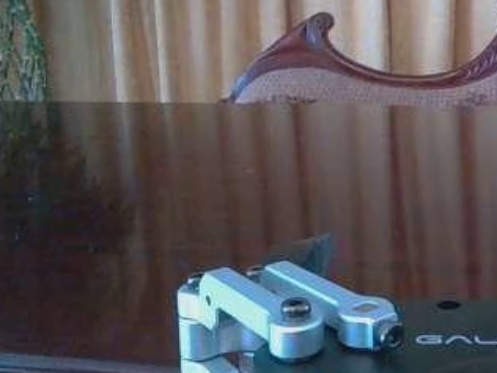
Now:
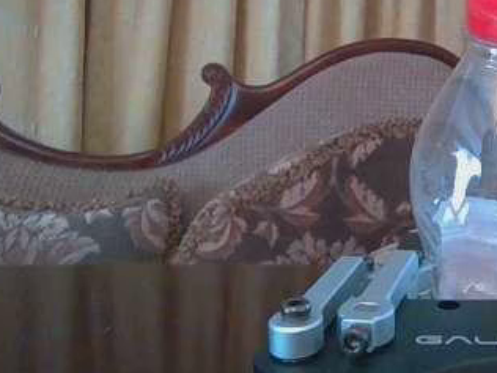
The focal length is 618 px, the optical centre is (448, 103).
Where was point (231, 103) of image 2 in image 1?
out of view
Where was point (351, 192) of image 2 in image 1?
out of view
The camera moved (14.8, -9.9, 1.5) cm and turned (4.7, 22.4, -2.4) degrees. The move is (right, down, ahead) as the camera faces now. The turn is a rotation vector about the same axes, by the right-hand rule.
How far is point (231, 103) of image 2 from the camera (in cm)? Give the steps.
Match in image 1: out of view, so can't triangulate
Estimated depth ~ 171.1 cm
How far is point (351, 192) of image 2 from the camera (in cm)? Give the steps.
Match in image 1: out of view, so can't triangulate
Estimated depth ~ 149.4 cm
